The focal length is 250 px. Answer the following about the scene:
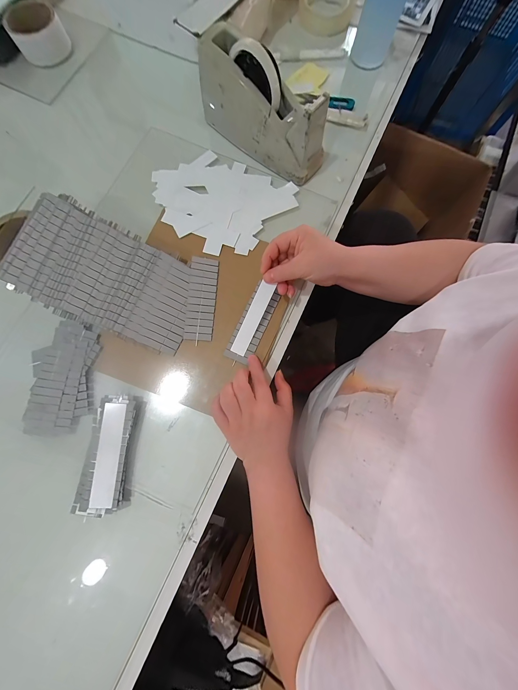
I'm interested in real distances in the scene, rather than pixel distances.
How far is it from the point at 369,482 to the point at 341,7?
83.0cm

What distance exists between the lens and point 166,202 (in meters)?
0.408

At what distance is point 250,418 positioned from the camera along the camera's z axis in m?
0.308

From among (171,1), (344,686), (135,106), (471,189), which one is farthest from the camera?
(471,189)

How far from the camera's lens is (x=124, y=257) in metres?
0.351

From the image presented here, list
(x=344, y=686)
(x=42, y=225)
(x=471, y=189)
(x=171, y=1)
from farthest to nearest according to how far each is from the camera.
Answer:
(x=471, y=189) > (x=171, y=1) > (x=42, y=225) > (x=344, y=686)

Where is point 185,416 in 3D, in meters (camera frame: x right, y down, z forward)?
(-0.102, 0.099, 0.352)

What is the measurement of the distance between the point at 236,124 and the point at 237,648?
0.952m

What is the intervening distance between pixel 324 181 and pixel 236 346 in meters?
0.313

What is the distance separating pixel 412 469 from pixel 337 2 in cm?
81.6

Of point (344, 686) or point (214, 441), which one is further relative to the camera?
point (214, 441)

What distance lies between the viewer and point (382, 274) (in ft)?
1.137

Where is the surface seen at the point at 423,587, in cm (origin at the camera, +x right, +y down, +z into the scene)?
(10.6, 15.7, 16.4)

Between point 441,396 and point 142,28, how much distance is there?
762 mm

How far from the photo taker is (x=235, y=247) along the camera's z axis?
39.4 centimetres

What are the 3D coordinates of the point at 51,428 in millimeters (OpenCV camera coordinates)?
(-274, 111, 337)

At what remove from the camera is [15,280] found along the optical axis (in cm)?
31.6

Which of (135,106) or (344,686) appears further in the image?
(135,106)

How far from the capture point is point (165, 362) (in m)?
0.358

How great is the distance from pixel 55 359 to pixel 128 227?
0.226 metres

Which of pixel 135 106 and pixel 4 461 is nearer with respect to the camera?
pixel 4 461

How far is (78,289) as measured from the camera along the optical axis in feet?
1.089

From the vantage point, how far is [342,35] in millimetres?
507
